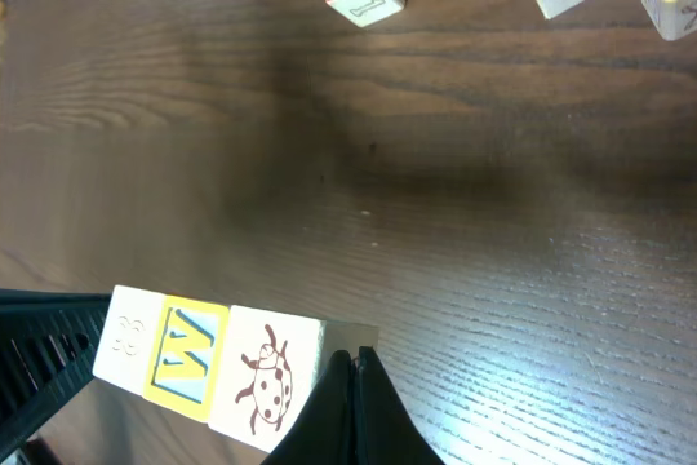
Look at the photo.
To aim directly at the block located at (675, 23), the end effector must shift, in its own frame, up.
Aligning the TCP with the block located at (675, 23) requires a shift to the right.
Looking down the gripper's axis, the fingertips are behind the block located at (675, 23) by 3.2 in.
